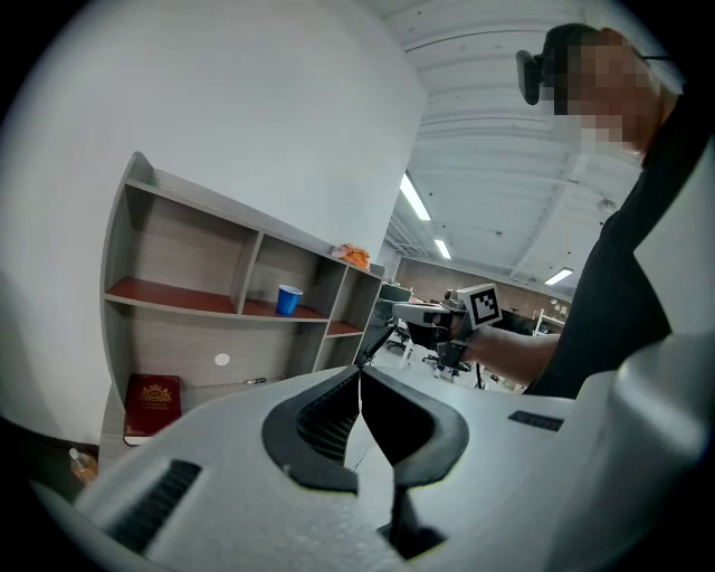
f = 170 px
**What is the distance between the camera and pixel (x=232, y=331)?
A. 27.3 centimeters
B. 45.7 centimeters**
B. 45.7 centimeters

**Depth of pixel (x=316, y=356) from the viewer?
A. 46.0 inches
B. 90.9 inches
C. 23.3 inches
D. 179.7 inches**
C. 23.3 inches

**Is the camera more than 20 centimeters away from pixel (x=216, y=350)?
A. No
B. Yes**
B. Yes

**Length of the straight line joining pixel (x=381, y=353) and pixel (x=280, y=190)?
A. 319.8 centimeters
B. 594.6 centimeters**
A. 319.8 centimeters

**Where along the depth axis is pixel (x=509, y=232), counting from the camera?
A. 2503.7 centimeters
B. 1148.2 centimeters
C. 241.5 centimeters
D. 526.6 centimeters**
C. 241.5 centimeters

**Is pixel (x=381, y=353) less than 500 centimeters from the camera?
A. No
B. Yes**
B. Yes

